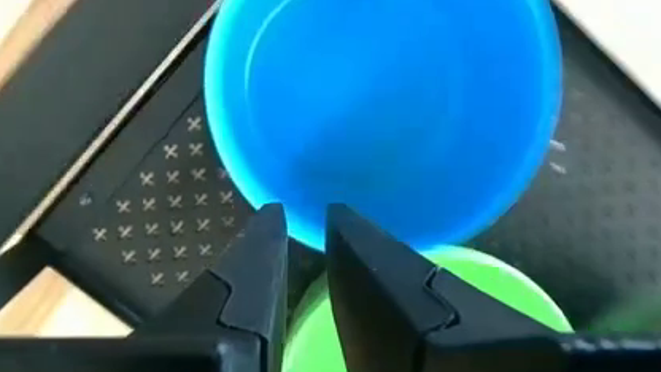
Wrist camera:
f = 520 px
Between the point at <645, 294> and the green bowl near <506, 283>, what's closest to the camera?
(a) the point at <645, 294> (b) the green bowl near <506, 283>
(b)
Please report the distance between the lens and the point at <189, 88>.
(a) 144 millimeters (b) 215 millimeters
(b)
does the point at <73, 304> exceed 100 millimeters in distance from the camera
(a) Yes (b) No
(a)
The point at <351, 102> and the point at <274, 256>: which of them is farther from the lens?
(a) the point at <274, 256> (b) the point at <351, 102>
(b)
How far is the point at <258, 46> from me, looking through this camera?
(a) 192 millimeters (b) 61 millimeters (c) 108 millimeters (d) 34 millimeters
(a)
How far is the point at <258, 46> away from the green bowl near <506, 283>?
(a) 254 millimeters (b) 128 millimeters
(b)
